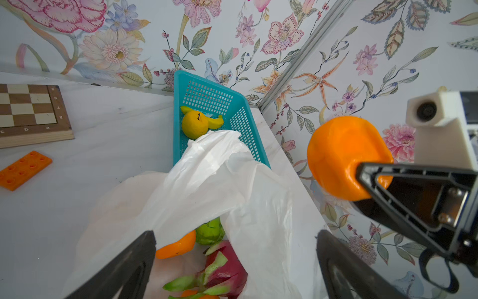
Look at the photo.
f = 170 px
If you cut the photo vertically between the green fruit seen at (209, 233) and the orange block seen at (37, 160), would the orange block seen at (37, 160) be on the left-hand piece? yes
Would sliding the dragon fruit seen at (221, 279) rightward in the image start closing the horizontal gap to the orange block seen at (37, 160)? no
